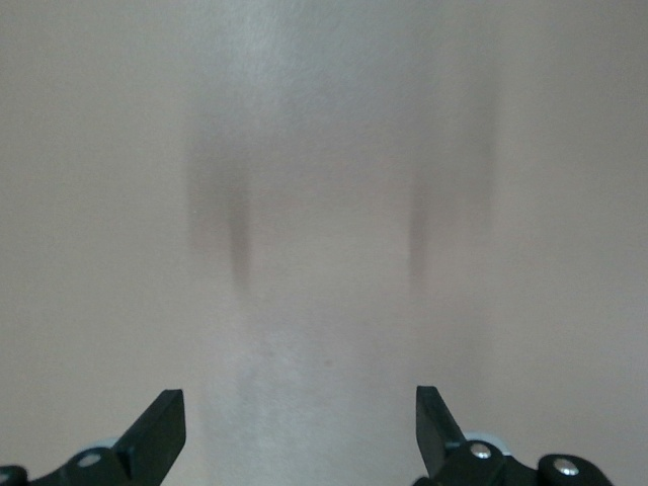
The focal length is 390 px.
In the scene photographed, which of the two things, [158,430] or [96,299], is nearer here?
[158,430]

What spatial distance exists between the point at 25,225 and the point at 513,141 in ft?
0.833

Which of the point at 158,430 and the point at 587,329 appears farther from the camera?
the point at 587,329

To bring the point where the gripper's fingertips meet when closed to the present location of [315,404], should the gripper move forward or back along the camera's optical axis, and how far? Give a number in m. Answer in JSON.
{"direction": "forward", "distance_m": 0.051}

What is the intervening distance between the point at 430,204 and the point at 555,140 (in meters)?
0.070

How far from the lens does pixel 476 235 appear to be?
0.203m

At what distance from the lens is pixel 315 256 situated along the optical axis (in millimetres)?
204

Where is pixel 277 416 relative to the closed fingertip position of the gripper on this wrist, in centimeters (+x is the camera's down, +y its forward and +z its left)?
(3.1, 5.2, 1.7)

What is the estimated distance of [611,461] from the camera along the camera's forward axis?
219 millimetres

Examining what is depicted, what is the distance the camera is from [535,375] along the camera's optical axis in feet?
0.699

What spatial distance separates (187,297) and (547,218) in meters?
0.192

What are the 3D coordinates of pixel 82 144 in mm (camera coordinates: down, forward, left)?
(-52, 196, 123)

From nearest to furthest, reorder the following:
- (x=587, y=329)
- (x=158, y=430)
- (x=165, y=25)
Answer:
(x=158, y=430)
(x=165, y=25)
(x=587, y=329)

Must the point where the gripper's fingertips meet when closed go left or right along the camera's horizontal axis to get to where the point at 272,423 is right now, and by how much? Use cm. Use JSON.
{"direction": "left", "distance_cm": 2.0}

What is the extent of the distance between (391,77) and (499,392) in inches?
6.95

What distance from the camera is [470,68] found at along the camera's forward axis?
0.630 ft

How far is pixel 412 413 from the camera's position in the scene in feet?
0.708

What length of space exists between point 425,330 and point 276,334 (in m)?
0.080

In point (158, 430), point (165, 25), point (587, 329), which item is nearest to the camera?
point (158, 430)

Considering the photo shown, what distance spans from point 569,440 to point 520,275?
0.328ft

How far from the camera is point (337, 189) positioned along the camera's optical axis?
200 mm

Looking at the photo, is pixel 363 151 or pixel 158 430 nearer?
pixel 158 430

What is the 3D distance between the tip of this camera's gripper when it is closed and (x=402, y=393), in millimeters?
74

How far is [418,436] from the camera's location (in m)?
0.145

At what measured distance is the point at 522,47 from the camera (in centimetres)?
19.1

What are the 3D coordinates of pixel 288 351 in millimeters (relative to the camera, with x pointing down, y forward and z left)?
(56, 211, 21)

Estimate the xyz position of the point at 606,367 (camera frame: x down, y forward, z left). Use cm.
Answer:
(6.5, 21.2, -15.3)
